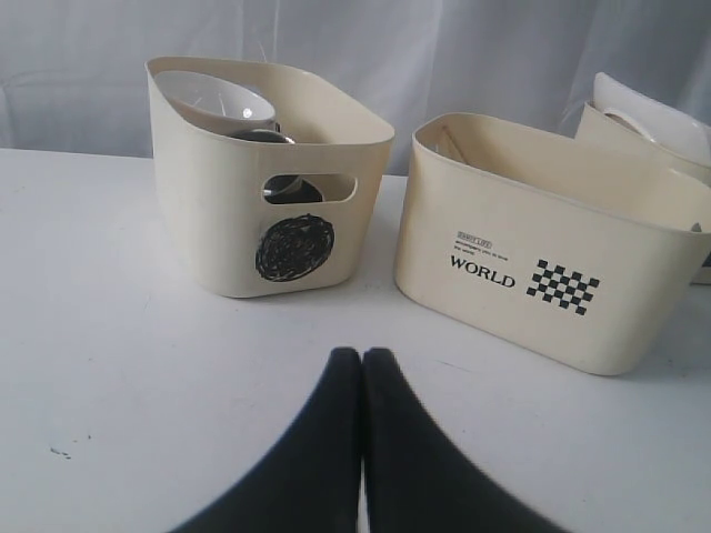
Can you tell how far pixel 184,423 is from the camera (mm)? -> 330 mm
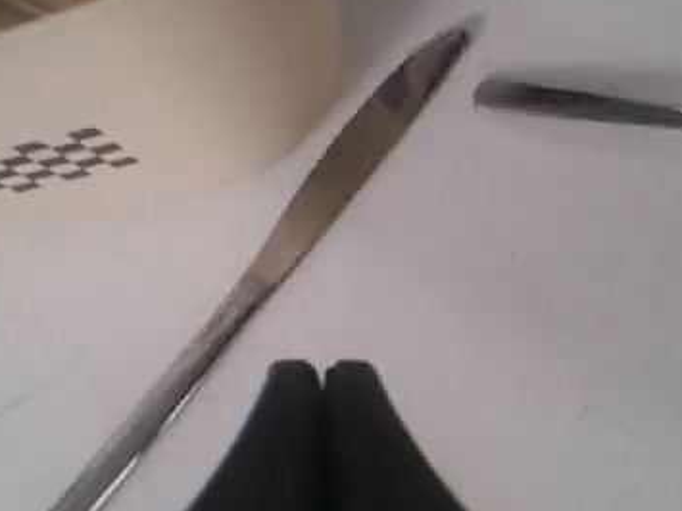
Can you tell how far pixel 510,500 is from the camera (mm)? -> 265 mm
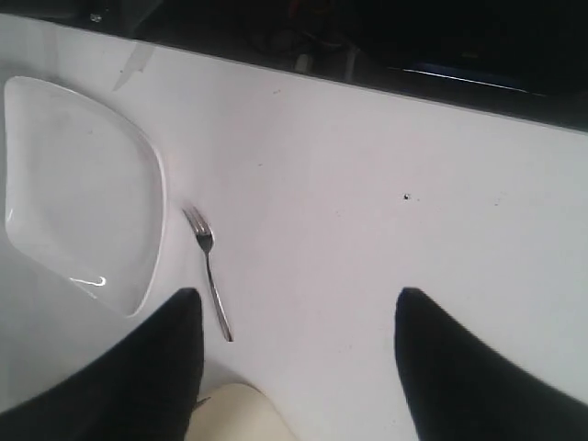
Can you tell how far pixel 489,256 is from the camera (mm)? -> 344 mm
